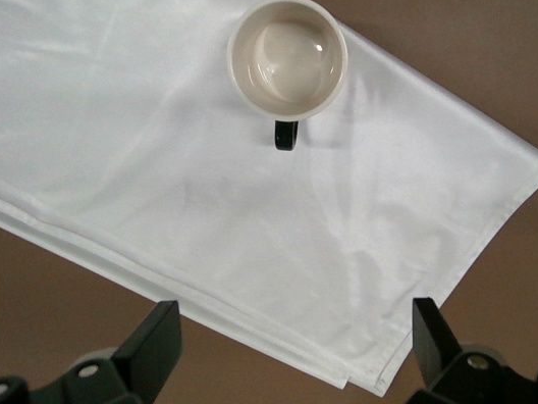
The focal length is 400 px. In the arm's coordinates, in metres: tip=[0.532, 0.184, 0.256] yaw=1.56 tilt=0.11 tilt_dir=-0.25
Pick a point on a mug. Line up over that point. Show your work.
Mug: pixel (287, 54)
Spot straight below the gripper: (316, 164)
Gap right in the image ≈ -0.027 m
Gap up in the image ≈ 0.111 m
Image right, in the arm's axes = (cos(yaw), sin(yaw)) = (cos(1.56), sin(1.56)) = (0.011, 1.000)
Image up, in the arm's axes = (-sin(yaw), cos(yaw)) = (-1.000, 0.011)
Move = gap right · image right + gap up · image up = -0.027 · (0.011, 1.000) + 0.111 · (-1.000, 0.011) = (-0.111, -0.026) m
Goal = tip + move = (0.532, 0.184) + (-0.111, -0.026) = (0.421, 0.158) m
Distance to move = √((-0.111)² + (-0.026)²) = 0.114 m
Lined up before moving (within 0.02 m)? 0.114 ≥ 0.02, so no
